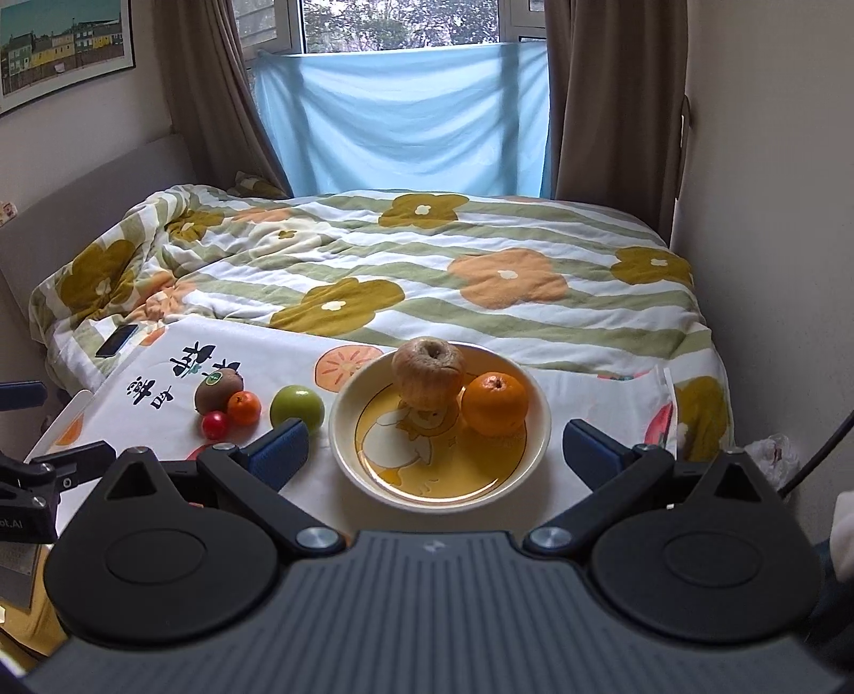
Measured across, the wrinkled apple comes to 0.066 meters.
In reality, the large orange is 0.061 meters wide.
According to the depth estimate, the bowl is 0.344 meters from the camera.
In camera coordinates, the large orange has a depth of 0.335 meters.
